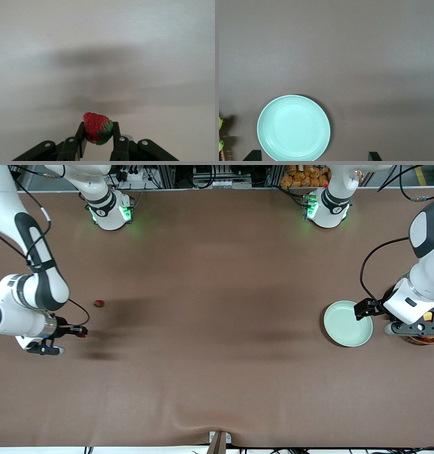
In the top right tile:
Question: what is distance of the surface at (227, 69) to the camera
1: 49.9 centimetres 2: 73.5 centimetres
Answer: 1

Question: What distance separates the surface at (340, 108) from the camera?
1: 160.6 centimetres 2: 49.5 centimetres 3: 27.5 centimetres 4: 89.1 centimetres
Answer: 2

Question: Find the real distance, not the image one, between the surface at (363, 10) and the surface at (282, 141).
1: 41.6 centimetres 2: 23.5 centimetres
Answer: 1

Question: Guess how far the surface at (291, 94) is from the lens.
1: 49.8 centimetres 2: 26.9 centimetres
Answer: 1

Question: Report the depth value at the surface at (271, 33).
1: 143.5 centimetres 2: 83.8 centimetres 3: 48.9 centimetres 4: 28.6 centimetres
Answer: 3

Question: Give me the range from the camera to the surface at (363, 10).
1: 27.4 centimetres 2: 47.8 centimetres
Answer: 2

